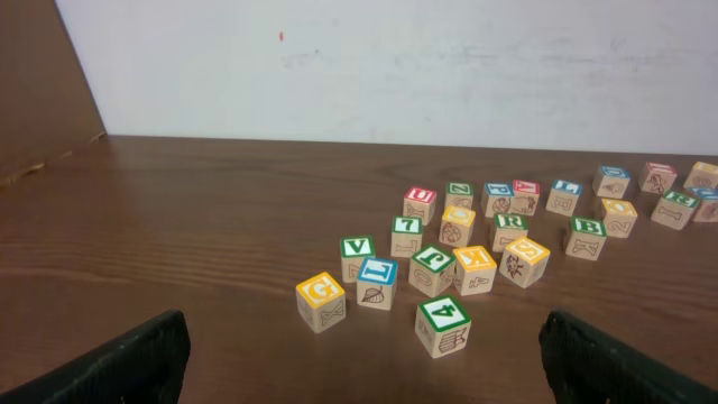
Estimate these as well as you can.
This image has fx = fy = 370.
Input: How far is it, along the gripper's heading, from the fingertips to the blue-lettered cube at column 377, row 279? (in millimeters) Tell me briefly.
Output: Around 170 mm to go.
Input: Which way is the blue-lettered cube at column 377, row 279, left or right of the gripper jaws? Tell me briefly.
Output: Right, no doubt.
